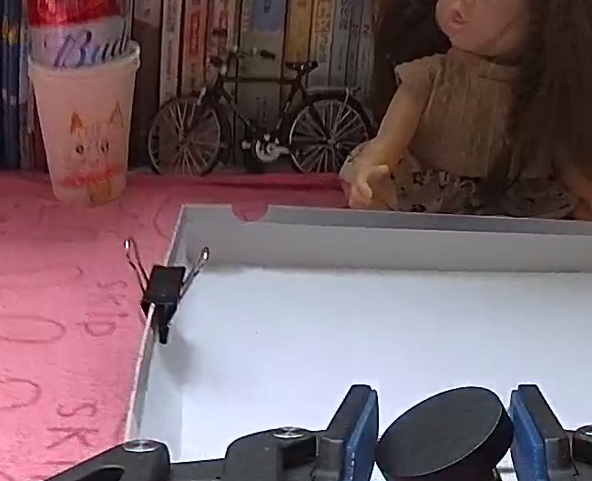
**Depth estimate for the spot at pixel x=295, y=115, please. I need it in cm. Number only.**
51

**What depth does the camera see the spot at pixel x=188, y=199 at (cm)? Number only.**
47

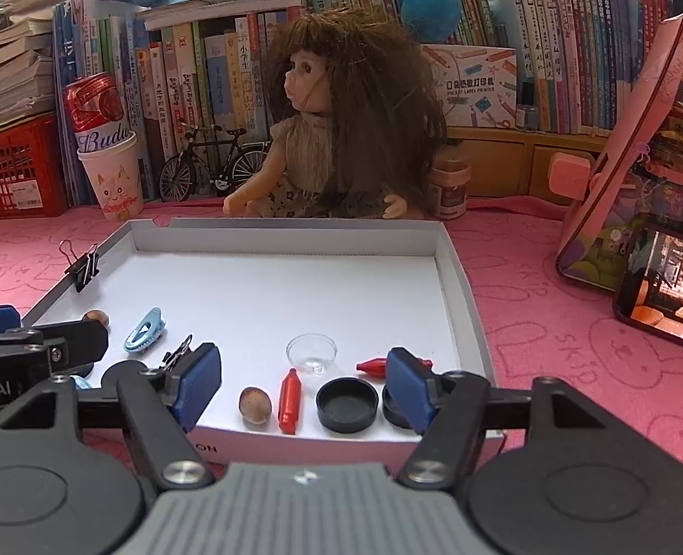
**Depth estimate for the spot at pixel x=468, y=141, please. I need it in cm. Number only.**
45

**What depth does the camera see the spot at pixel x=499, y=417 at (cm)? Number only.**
8

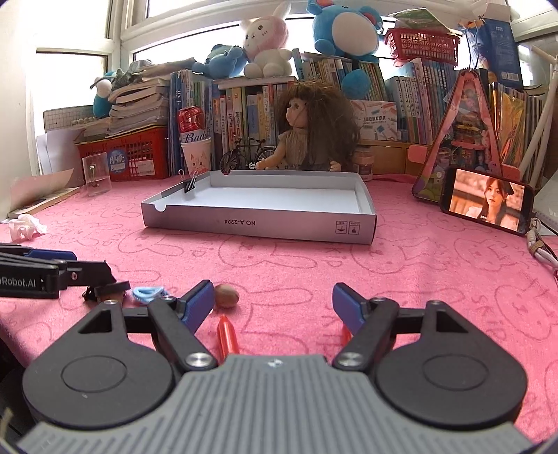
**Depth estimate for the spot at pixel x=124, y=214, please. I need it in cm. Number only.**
40

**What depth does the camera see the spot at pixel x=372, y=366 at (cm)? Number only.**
6

